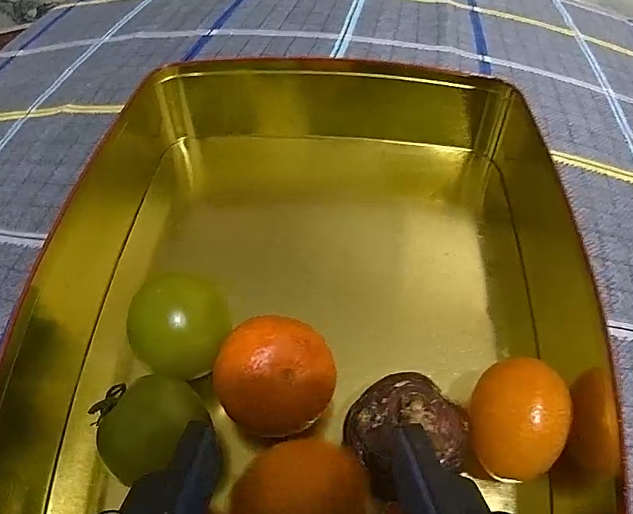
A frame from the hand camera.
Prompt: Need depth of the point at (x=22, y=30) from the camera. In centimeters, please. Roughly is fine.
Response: 120 cm.

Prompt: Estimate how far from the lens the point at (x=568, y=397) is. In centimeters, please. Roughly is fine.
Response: 12 cm.

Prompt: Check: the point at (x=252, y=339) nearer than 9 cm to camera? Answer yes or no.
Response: No.

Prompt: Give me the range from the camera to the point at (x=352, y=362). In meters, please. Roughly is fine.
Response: 0.17 m.

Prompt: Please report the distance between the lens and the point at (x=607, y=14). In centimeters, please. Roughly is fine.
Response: 43 cm.

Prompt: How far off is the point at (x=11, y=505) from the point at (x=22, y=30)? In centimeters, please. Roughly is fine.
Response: 163 cm.

